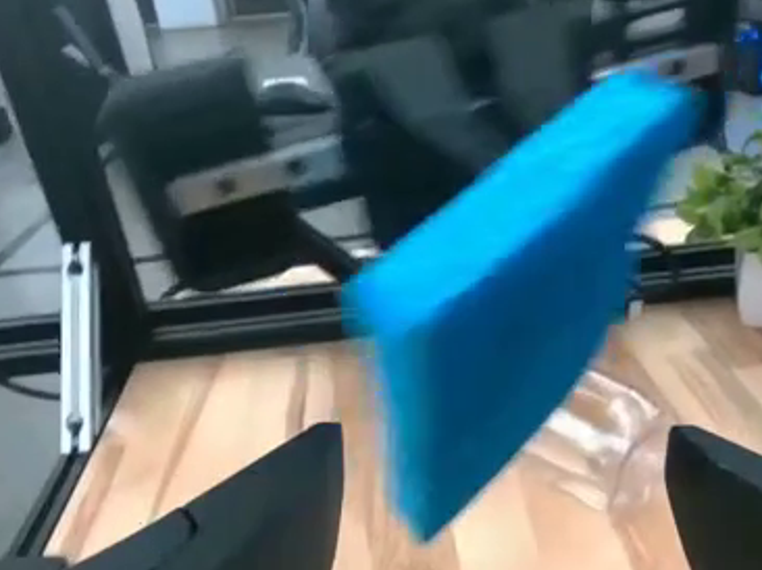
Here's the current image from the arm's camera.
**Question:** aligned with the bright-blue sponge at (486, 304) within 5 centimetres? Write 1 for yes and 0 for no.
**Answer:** 1

